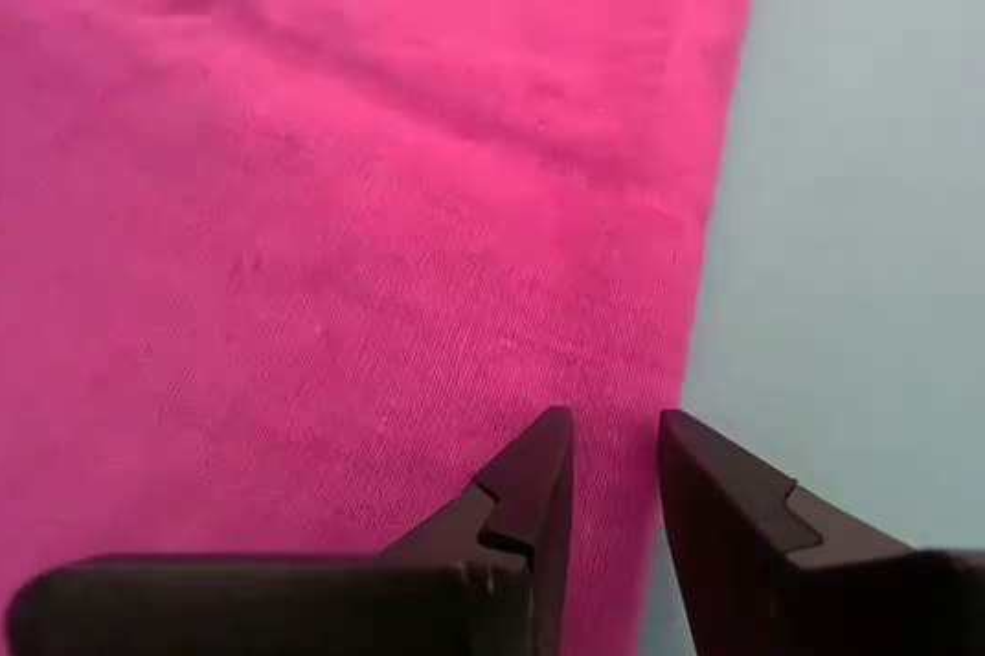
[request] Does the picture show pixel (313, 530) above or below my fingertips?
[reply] In the picture, pixel (313, 530) is below the fingertips.
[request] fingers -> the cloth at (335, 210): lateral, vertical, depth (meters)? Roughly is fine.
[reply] The hand-frame displacement from the fingertips to the cloth is 0.06 m to the left, 0.04 m up and 0.02 m forward.
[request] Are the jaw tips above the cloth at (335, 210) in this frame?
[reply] No.
